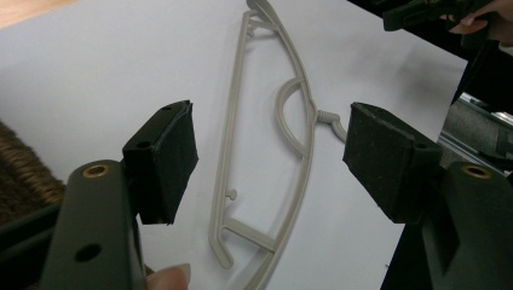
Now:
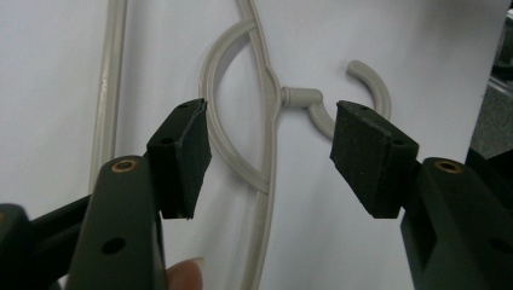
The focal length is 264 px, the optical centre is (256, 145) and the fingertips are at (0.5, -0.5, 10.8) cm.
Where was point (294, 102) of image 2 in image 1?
[324, 118]
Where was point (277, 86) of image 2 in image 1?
[315, 109]
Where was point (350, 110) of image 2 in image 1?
[366, 112]
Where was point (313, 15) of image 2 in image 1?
[337, 79]
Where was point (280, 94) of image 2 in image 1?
[316, 113]
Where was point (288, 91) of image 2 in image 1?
[321, 112]
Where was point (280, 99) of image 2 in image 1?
[316, 115]
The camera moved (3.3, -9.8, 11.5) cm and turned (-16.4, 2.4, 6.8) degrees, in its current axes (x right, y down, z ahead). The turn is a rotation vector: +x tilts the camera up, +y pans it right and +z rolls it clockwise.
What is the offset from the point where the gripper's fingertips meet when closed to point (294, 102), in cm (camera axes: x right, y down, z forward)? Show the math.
Same point in image 1: (324, 118)
Lens distortion: small
With the camera's turn undone = (324, 118) rotated by (16.4, -2.4, -6.8) degrees = (309, 30)
Parallax in y = 30 - 102 = -72 px
Pixels from centre = 30 - 145 = -115 px
Depth = (focal length · move down - pixels from centre · move ahead) / parallax = (264 · (-9.8) - (-115) · 11.5) / (-72) = (-2587.2 - (-1322.5)) / (-72) = -1264.7 / (-72) = 17.6 cm
Right of the camera = (x - centre x) · depth / focal length = (294 - 256) · 17.6 / 264 = 2.5 cm
Down from the camera = (y - centre y) · depth / focal length = (102 - 145) · 17.6 / 264 = -2.9 cm
From the fingertips = (right, down, depth) - fingertips = (2.5, -2.9, 17.6) - (0.5, -0.5, 10.8) = (2.0, -2.4, 6.8) cm
Would closing now pinch that exact spot? no
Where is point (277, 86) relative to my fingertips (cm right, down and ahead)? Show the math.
Same point in image 1: (315, 109)
Lens distortion: small
With the camera's turn undone = (315, 109) rotated by (16.4, -2.4, -6.8) degrees = (298, 20)
Parallax in y = 20 - 86 = -66 px
Pixels from centre = 20 - 145 = -125 px
Depth = (focal length · move down - pixels from centre · move ahead) / parallax = (264 · (-9.8) - (-125) · 11.5) / (-66) = (-2587.2 - (-1437.5)) / (-66) = -1149.7 / (-66) = 17.4 cm
Right of the camera = (x - centre x) · depth / focal length = (277 - 256) · 17.4 / 264 = 1.4 cm
Down from the camera = (y - centre y) · depth / focal length = (86 - 145) · 17.4 / 264 = -3.9 cm
From the fingertips = (right, down, depth) - fingertips = (1.4, -3.9, 17.4) - (0.5, -0.5, 10.8) = (0.9, -3.4, 6.6) cm
Would closing now pinch that exact spot? no
